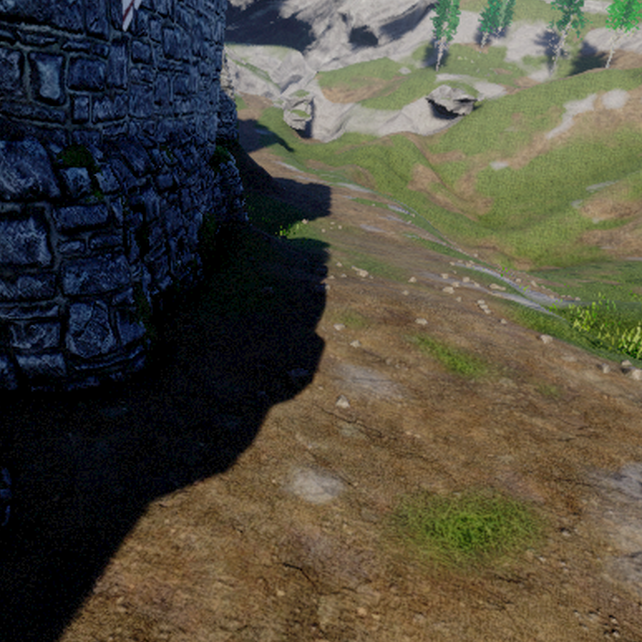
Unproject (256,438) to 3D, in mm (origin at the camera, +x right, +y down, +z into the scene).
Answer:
(-778, 1404, 6203)

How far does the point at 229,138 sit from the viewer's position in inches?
1310

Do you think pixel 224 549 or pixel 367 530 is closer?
pixel 224 549

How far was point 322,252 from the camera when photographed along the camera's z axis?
57.4 feet

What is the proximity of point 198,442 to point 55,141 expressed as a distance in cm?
425

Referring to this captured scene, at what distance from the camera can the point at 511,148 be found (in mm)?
67281

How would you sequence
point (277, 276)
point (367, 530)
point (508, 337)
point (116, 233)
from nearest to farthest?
point (367, 530) < point (116, 233) < point (508, 337) < point (277, 276)

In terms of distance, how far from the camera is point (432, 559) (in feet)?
16.6

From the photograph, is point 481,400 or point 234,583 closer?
point 234,583

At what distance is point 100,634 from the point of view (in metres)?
3.68

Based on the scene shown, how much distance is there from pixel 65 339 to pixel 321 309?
5232mm

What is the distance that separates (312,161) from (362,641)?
2301 inches

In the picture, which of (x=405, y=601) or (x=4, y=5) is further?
(x=4, y=5)

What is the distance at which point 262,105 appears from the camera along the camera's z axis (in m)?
76.2

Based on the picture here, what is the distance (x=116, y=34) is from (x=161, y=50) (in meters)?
2.19

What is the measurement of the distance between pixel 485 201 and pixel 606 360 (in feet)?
179

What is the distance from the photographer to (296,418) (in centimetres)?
677

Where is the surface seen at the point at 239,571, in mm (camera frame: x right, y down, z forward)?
(-701, 2144, 4419)

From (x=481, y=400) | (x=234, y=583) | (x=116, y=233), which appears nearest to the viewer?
(x=234, y=583)

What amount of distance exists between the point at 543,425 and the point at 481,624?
3960mm

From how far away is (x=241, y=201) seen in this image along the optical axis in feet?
55.3

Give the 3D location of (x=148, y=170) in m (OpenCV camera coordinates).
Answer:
(-2.97, -2.56, 9.04)

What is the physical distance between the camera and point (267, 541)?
15.8 ft
